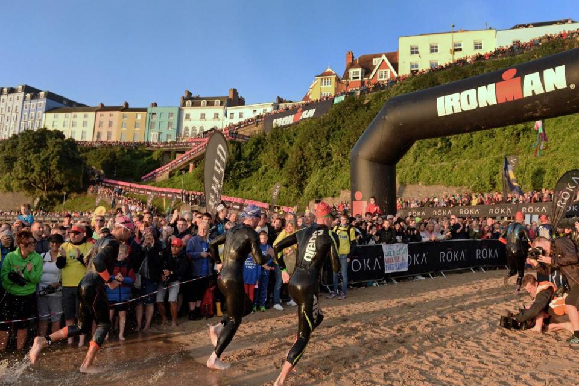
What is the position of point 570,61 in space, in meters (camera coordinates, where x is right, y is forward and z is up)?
(6.21, 8.45, 2.91)

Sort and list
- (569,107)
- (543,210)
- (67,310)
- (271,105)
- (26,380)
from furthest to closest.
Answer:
1. (271,105)
2. (543,210)
3. (569,107)
4. (67,310)
5. (26,380)

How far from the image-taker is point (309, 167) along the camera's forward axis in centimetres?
3384

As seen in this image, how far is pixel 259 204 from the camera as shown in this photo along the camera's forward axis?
103ft

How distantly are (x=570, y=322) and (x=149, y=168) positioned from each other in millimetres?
53167

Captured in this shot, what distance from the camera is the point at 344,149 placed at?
31.8 metres

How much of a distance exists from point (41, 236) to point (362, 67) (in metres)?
52.6

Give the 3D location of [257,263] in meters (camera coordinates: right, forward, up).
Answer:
(-0.39, 4.71, -0.86)

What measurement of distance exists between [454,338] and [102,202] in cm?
4349

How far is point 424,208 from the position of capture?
21.4 metres

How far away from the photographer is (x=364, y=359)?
16.4 ft

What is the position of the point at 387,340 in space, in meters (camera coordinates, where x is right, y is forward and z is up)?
(1.48, 5.80, -2.23)

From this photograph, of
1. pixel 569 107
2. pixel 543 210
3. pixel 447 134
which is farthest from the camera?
pixel 543 210

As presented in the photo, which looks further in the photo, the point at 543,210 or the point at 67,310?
the point at 543,210

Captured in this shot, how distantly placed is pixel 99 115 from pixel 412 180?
70.0 meters

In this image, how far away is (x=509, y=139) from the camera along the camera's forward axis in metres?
24.6

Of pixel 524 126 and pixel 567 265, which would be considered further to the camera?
pixel 524 126

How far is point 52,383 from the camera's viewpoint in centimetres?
421

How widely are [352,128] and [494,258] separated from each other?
18297mm

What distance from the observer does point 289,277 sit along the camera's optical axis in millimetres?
4934

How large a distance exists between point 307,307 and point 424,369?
66.6 inches

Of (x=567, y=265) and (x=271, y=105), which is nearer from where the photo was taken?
(x=567, y=265)

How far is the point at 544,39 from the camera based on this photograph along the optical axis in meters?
29.7
